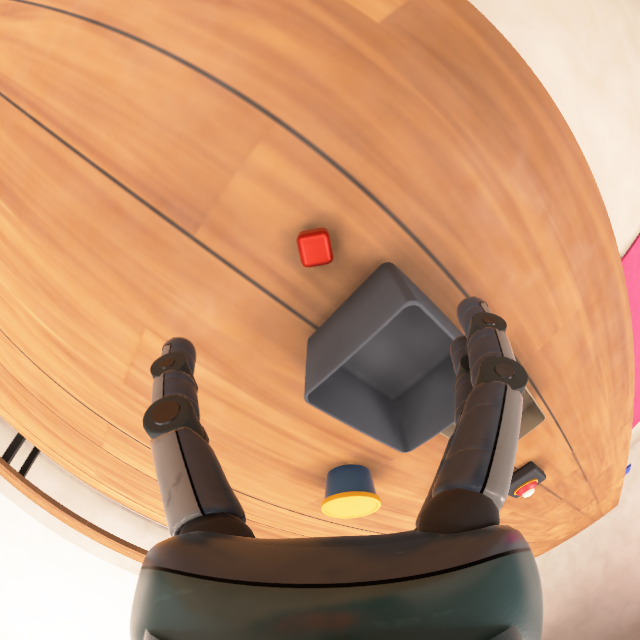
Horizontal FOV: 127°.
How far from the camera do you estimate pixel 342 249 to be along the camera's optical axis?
254mm

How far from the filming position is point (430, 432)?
262 mm

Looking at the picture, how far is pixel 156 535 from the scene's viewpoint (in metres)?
2.293

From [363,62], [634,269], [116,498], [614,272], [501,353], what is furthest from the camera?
[634,269]

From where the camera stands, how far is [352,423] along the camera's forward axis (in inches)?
9.70

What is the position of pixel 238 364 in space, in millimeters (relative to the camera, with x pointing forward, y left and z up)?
(319, 93, -51)

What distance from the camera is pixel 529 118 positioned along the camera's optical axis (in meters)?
0.179

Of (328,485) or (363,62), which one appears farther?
(328,485)

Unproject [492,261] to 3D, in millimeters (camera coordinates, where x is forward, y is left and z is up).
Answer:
(256, -177, 60)

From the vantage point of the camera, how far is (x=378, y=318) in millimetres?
201

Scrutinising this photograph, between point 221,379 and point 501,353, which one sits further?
point 221,379

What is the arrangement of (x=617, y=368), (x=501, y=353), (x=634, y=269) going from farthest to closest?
(x=634, y=269) > (x=617, y=368) > (x=501, y=353)

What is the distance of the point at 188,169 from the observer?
0.700 ft

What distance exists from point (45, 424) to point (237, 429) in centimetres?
53.9

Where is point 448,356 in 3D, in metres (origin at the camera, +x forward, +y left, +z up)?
(0.304, -0.145, -0.041)

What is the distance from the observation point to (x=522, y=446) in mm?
434

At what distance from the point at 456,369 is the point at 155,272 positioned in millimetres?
281

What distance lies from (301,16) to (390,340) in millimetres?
326

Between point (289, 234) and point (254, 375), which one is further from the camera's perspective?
point (254, 375)

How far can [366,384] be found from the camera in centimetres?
32.1

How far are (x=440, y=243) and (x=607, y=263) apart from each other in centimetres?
27.6

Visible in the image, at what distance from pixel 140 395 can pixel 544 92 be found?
618 mm
